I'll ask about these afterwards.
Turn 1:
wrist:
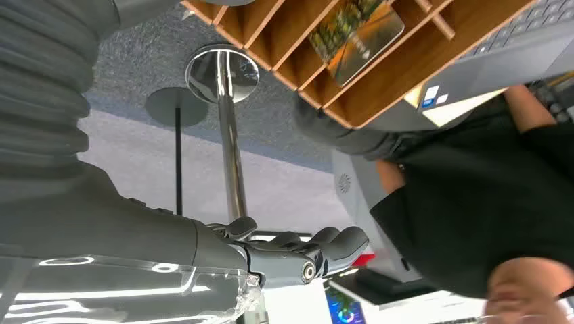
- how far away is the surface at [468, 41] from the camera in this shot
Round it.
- 6 in
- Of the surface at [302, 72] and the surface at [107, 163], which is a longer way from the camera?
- the surface at [107, 163]
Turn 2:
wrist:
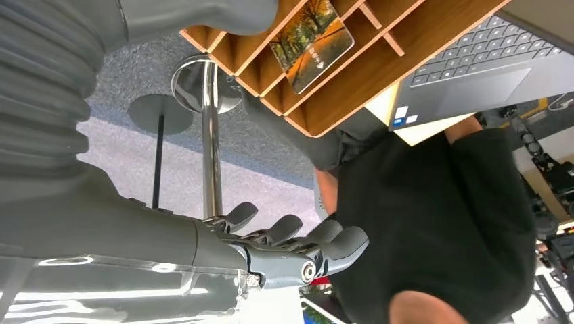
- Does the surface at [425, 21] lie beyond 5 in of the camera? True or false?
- true
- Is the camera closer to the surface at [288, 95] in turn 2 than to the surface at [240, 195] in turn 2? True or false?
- true
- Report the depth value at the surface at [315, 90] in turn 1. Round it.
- 8 in
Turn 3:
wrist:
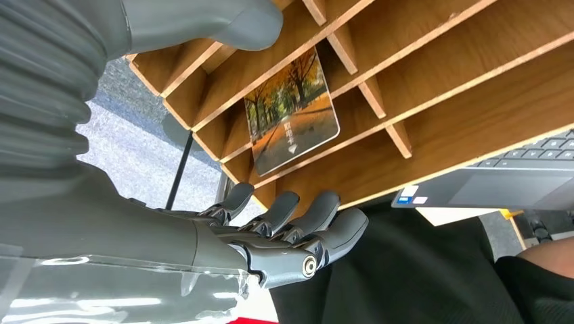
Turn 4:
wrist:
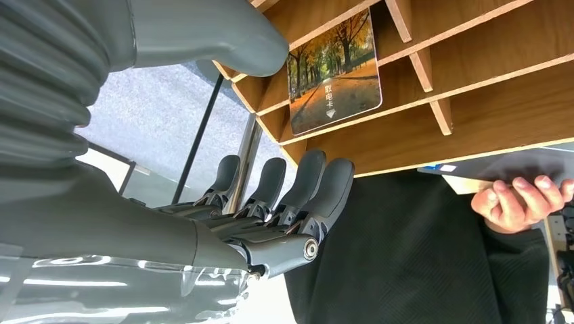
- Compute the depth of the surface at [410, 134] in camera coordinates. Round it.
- 6 in
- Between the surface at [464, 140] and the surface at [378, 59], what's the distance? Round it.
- 2 in
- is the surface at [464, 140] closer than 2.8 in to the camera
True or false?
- false
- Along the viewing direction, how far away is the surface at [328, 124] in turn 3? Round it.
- 5 in
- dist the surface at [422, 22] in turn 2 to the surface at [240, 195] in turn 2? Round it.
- 72 in
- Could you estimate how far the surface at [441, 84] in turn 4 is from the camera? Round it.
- 5 in
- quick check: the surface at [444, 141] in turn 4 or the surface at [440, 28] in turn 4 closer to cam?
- the surface at [440, 28] in turn 4
